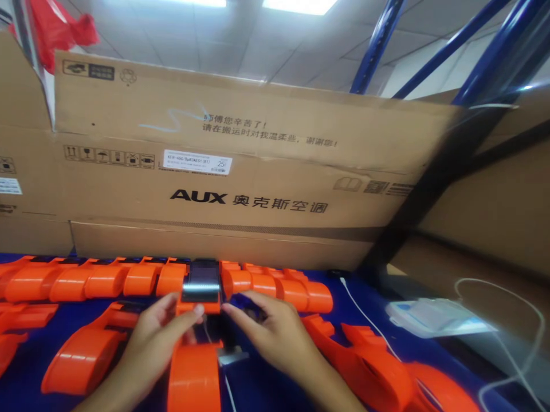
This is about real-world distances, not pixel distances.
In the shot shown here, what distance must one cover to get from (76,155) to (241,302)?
1.539 feet

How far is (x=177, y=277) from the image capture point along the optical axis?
0.34 meters

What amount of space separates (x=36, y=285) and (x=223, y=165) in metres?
0.47

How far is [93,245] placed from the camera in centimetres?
36.5

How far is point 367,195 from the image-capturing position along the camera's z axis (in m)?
0.55

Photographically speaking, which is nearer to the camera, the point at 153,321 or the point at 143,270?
the point at 153,321

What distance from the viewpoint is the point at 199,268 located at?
458 millimetres

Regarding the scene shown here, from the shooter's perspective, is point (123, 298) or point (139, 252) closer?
point (123, 298)

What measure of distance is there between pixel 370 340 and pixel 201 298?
30.7 centimetres

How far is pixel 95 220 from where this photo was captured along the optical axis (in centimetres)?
33.5

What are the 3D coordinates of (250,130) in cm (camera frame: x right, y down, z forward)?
(-5.1, -20.7, 37.8)

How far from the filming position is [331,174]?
18.98 inches

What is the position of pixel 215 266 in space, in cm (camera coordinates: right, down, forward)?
(-15.9, 21.8, 47.7)

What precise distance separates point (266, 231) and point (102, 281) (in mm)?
399

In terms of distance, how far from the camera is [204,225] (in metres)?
0.44

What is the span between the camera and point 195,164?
35.7cm

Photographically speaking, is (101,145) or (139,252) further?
(139,252)

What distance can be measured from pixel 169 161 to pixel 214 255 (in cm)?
36.9

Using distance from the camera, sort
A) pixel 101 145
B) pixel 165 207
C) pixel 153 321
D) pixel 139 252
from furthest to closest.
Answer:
pixel 139 252, pixel 165 207, pixel 101 145, pixel 153 321

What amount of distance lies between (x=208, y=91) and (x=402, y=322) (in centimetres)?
73.5

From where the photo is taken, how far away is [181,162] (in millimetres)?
345

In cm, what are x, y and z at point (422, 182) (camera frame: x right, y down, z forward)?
(32.7, -7.7, 57.8)

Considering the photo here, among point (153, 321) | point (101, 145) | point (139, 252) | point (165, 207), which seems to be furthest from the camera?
point (139, 252)
